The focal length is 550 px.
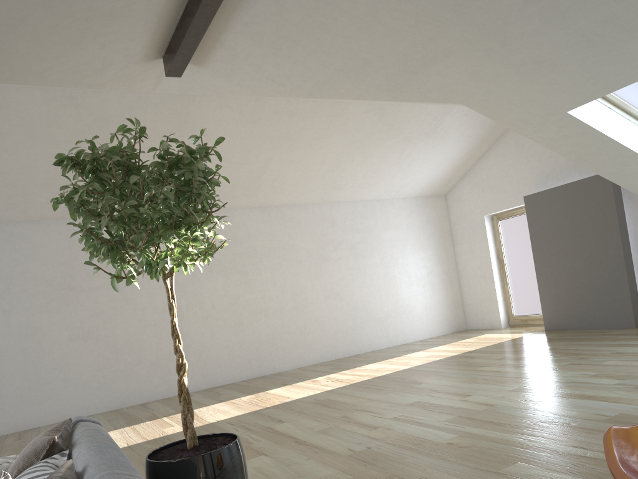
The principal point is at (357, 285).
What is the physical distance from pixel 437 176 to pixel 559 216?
262cm

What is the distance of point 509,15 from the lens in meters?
4.10

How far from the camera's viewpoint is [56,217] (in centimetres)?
768

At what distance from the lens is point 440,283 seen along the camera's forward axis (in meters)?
11.0

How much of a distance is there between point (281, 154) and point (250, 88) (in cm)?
235

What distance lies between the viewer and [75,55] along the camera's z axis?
440cm

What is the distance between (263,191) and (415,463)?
6250mm

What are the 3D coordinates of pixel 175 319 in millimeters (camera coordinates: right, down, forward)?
(-827, 153, 2515)

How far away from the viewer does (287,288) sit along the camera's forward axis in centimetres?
936

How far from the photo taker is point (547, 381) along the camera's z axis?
5.25 meters

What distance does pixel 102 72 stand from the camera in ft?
16.3

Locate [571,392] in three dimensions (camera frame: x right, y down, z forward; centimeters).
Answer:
(181, 91, 468)

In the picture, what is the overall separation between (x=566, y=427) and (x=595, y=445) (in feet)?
1.44

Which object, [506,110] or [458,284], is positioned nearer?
[506,110]

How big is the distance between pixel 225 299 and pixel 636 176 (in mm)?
6016

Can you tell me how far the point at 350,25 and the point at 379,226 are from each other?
5990 millimetres

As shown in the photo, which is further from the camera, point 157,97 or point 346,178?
point 346,178

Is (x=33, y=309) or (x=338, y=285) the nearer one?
(x=33, y=309)

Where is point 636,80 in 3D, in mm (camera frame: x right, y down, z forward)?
(2317, -1697, 4590)

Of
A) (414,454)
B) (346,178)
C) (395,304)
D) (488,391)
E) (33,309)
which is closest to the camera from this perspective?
(414,454)

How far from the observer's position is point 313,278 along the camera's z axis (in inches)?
379

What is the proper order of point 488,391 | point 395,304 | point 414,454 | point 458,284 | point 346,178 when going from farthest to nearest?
point 458,284 > point 395,304 > point 346,178 > point 488,391 > point 414,454

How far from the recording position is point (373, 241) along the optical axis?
33.8 feet
